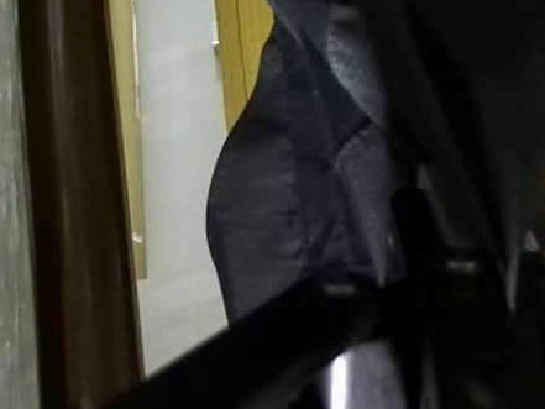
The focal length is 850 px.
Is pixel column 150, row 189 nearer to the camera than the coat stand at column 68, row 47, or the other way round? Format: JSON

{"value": "coat stand at column 68, row 47"}

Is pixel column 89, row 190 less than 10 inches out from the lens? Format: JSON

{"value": false}

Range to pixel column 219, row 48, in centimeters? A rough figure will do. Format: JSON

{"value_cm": 246}

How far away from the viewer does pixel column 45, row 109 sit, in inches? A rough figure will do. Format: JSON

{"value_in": 13}

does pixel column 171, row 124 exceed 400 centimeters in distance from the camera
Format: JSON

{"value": false}

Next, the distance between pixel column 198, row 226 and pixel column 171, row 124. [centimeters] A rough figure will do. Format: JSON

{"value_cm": 32}

